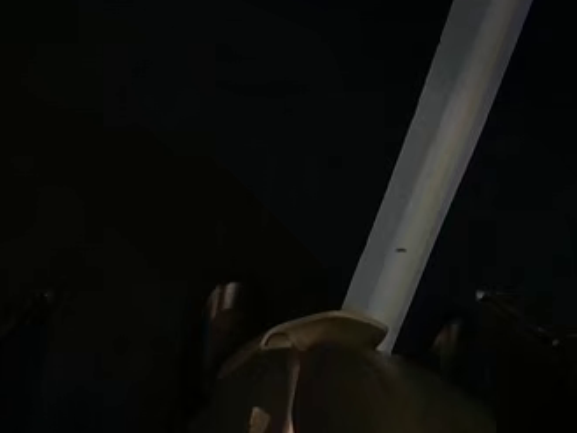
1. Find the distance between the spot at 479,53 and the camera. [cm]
In this image, the depth of the spot at 479,53 is roughly 71.7 centimeters.
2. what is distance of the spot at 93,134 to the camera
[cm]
The camera sees the spot at 93,134 at a depth of 61.8 centimeters.
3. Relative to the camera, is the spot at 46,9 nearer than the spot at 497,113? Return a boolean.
True
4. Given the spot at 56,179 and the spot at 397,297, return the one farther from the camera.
Out of the spot at 56,179 and the spot at 397,297, the one further from the camera is the spot at 397,297.
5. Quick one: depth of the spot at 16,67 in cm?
The range from the camera to the spot at 16,67 is 59.7 centimeters.
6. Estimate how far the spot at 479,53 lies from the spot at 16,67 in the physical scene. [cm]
Straight-line distance, the spot at 16,67 to the spot at 479,53: 43.3 centimeters.
